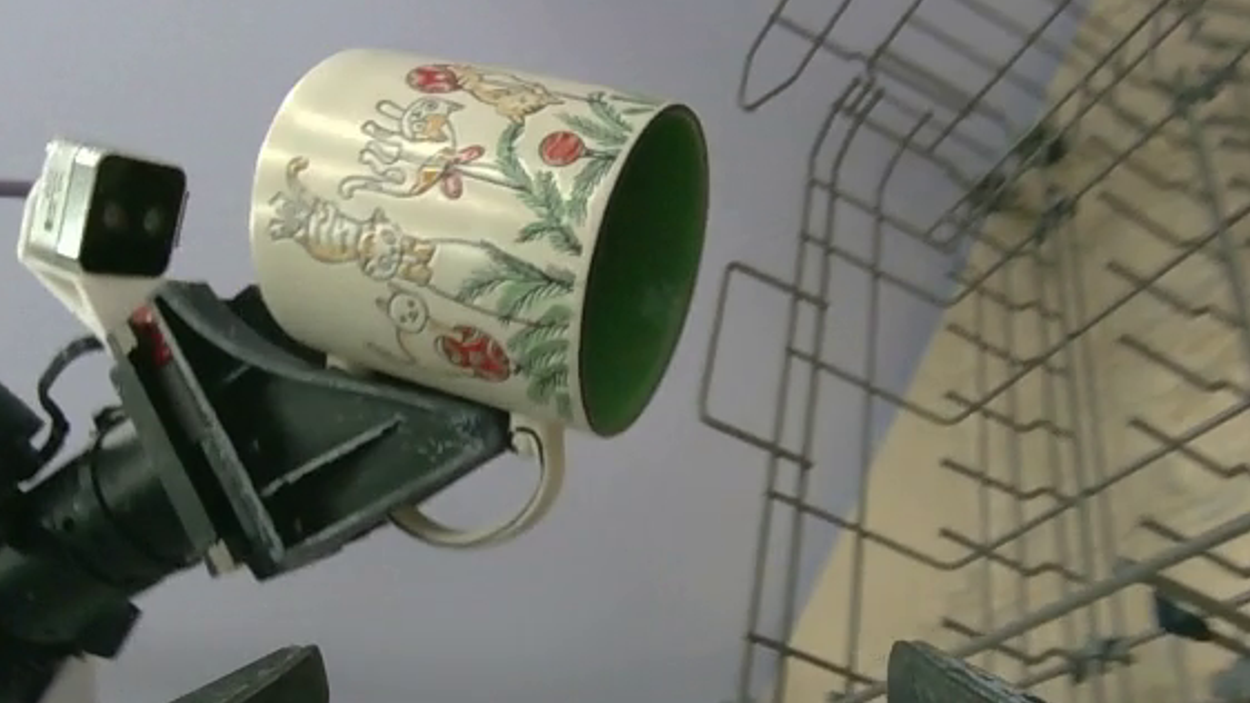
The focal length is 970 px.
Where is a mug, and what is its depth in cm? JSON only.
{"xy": [481, 194], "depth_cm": 25.4}
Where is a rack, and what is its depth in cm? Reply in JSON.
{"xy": [1175, 159], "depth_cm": 55.7}
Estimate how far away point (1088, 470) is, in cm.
52.6
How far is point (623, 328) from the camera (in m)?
0.326
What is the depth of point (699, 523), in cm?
76.7
